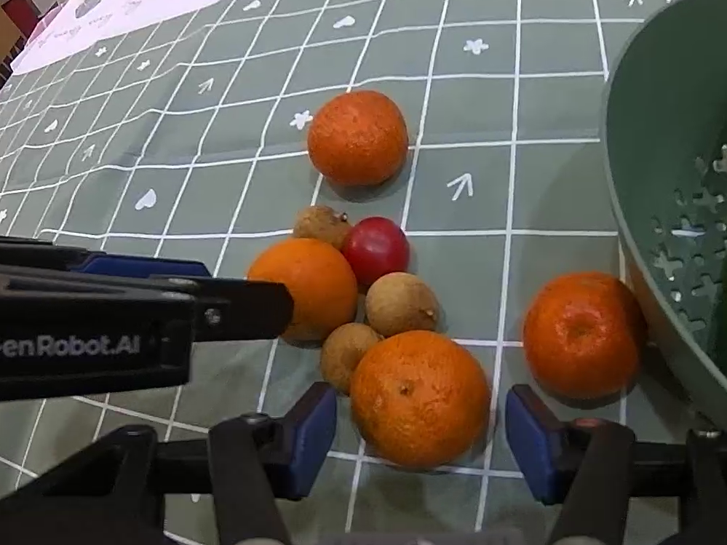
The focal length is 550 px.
> The orange @ (x=419, y=391) is how far from the camera?
6.6 in
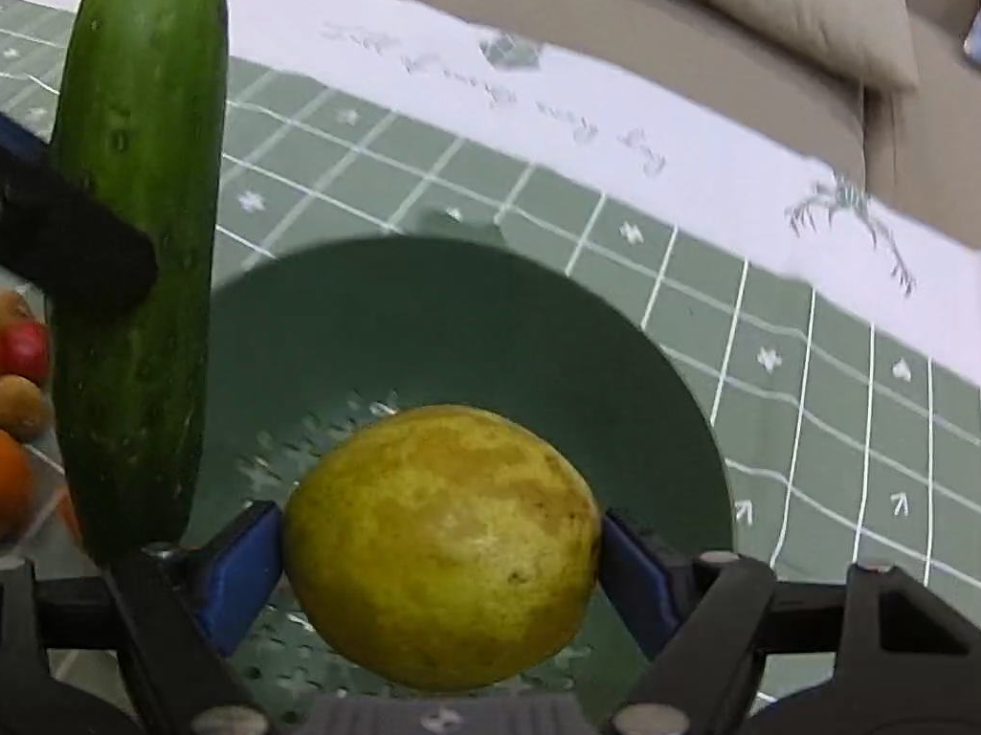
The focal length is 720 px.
> The round yellow-green citrus fruit @ (x=440, y=543) is how far from the camera?
4.5 in
